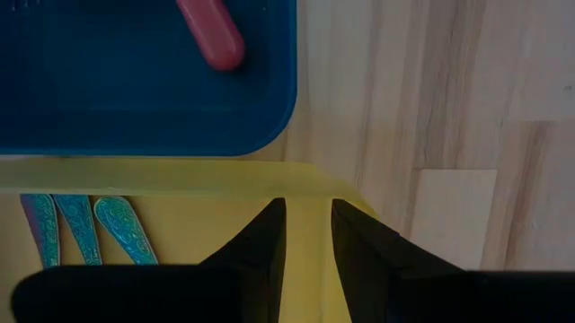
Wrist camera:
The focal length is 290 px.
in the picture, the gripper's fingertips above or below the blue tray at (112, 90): Below.
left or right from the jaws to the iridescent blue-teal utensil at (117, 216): Left.
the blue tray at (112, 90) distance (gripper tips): 12 cm.
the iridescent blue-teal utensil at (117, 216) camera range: 16 cm.
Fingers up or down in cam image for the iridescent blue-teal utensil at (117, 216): Down.
